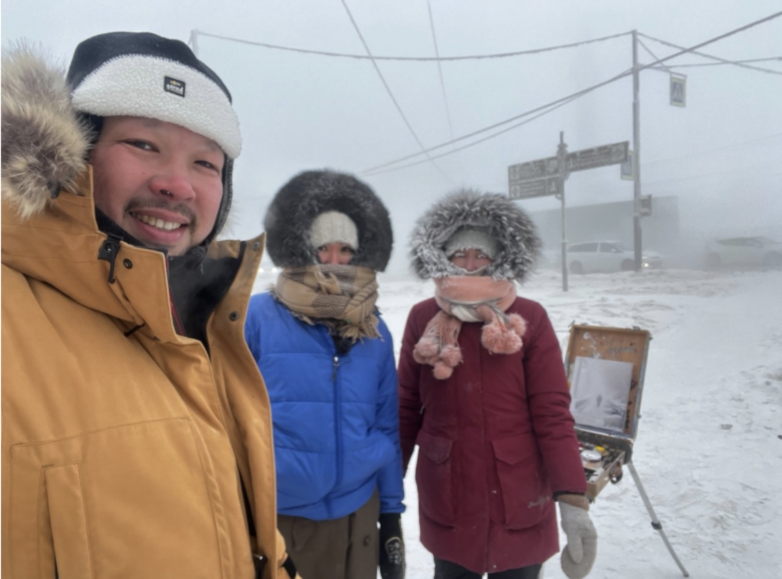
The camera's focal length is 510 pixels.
I'd like to know the distance between the beige knit scarf at x=469, y=309 and the cream knit hat at x=334, y=230. (in cm) Use a full sentence. Measured in 3D, the distance from the beige knit scarf at x=469, y=309 to the cream knit hat at x=334, y=230 is 47 cm.
Grasp planning: width of the beige knit scarf at x=469, y=309 (cm)? Use a full sentence. The beige knit scarf at x=469, y=309 is roughly 26 cm across.
How far from the camera would you say the cream knit hat at x=334, y=230 is (cm)? Use a full sentence. The z-distance from the camera to the cream knit hat at x=334, y=230 is 156 cm.
